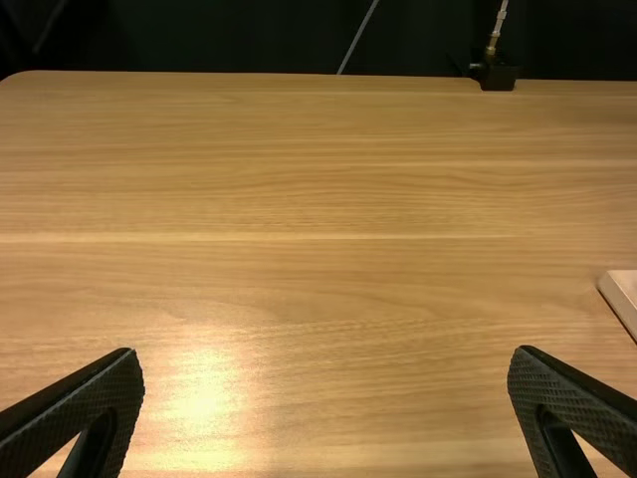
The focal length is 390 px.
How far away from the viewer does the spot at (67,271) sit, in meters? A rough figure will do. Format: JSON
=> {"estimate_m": 0.28}
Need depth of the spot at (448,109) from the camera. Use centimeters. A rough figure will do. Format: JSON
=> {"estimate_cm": 50}
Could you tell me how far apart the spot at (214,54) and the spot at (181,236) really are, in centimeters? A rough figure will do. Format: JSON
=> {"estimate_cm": 40}
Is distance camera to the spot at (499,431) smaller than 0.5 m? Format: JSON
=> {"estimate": true}
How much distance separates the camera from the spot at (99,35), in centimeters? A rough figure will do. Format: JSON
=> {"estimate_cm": 56}
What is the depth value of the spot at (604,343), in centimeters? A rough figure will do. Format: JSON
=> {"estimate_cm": 25}
